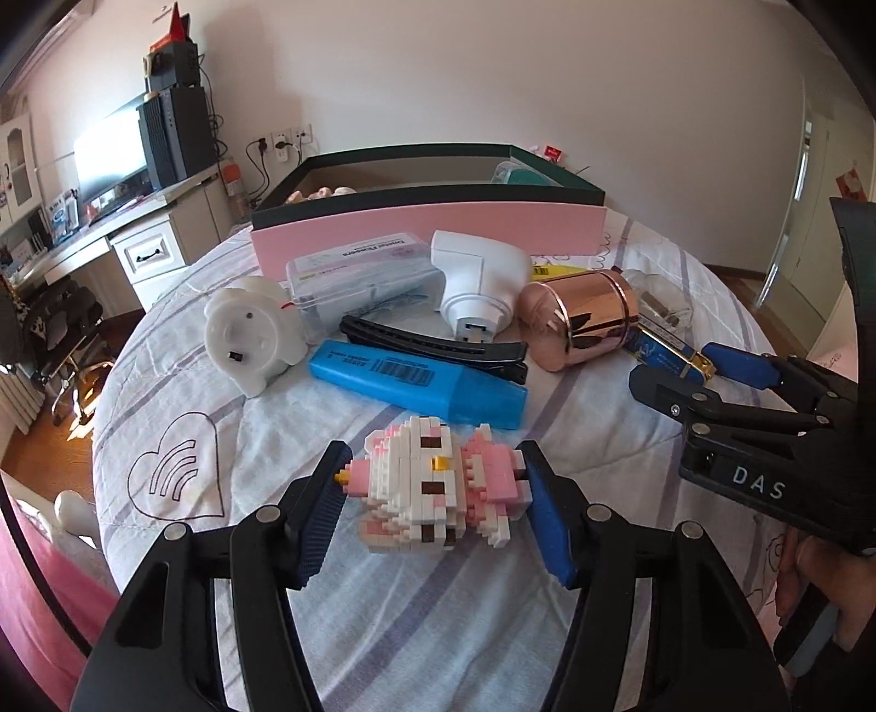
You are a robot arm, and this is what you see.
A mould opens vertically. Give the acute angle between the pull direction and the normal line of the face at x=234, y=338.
73°

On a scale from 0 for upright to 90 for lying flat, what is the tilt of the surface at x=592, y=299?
65°

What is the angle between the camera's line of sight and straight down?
47°

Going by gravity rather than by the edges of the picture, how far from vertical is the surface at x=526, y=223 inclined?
1°

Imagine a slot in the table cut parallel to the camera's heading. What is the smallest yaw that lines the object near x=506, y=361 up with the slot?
69°

